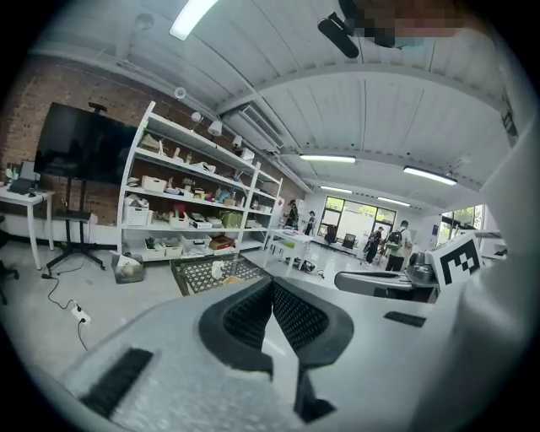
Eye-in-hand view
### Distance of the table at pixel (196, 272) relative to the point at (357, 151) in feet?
10.9 feet

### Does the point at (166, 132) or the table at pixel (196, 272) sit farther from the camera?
the point at (166, 132)

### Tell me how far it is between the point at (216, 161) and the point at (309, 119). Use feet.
6.3 feet

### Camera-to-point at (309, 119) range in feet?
6.2 feet

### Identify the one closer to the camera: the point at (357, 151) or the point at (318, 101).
the point at (318, 101)

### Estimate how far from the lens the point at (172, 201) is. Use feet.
6.0 feet

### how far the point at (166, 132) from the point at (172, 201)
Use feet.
3.6 feet

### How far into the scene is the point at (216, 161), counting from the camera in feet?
7.6 feet

